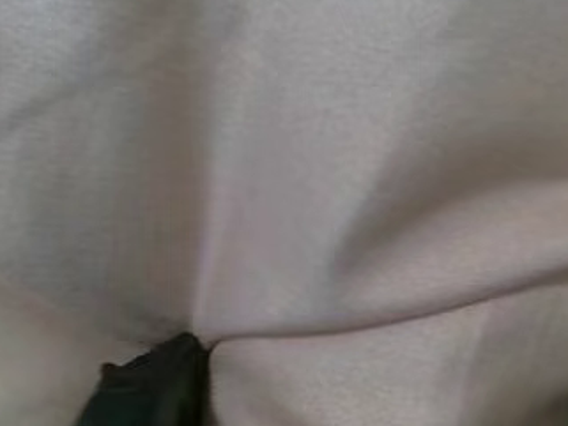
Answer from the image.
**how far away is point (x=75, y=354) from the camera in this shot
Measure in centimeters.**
9.5

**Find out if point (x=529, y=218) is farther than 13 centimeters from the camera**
no

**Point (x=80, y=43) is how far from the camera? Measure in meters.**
0.080

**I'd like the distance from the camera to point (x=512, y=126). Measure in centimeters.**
8.3

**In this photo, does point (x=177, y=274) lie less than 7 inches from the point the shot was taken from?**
yes

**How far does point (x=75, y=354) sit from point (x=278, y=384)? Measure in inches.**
1.1

